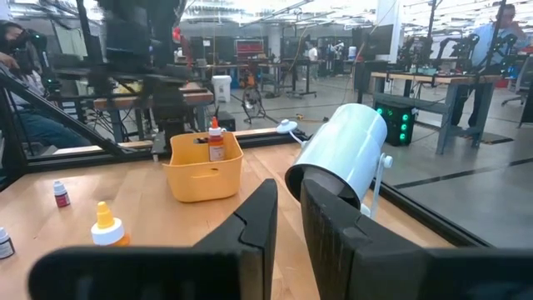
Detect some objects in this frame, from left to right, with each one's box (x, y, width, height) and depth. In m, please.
1. wooden workbench: [0, 143, 450, 157]; 0.516 m
2. small white cap bottle: [53, 181, 17, 27]; 0.475 m
3. yellow cap bottle: [91, 202, 39, 44]; 0.254 m
4. yellow plastic basket: [163, 132, 80, 70]; 0.452 m
5. orange cap bottle: [208, 117, 17, 45]; 0.582 m
6. black monitor: [214, 36, 23, 26]; 4.236 m
7. black monitor: [281, 34, 30, 25]; 4.363 m
8. black computer tower: [374, 102, 41, 45]; 2.980 m

